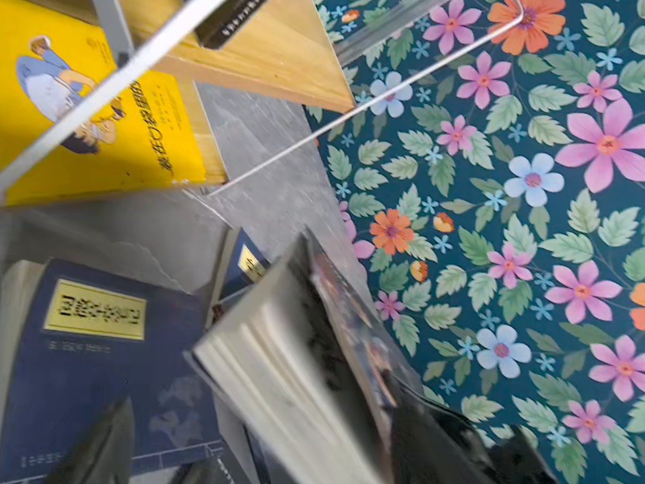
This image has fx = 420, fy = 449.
Operator: If the yellow book switched sides relative to the gripper, would it end up on the camera's left?
Robot: No
Operator: Viewed in portrait after an anticlockwise quarter-turn, does the yellow book lie toward the bottom or top?
Robot: Bottom
